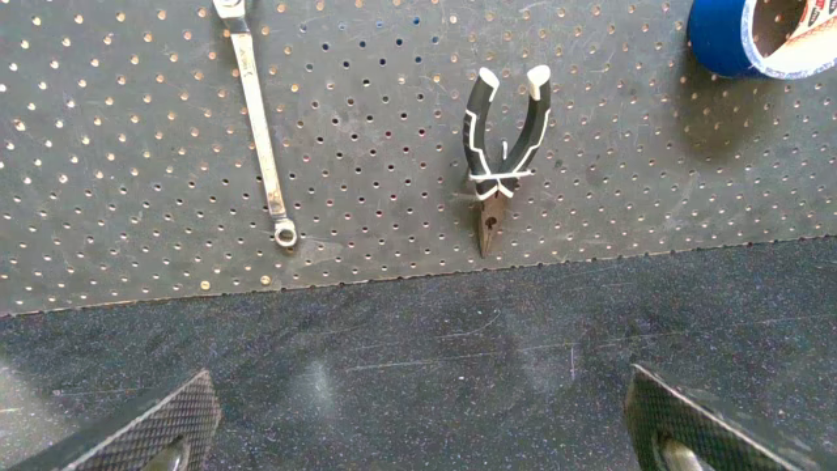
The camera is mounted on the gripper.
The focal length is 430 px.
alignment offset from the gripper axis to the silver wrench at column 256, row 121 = 0.126 m left, then 0.012 m up.
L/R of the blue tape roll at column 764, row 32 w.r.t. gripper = Right.
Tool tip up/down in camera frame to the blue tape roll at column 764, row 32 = Up.
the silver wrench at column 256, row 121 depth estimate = 0.306 m.
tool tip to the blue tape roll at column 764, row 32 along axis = 0.291 m.
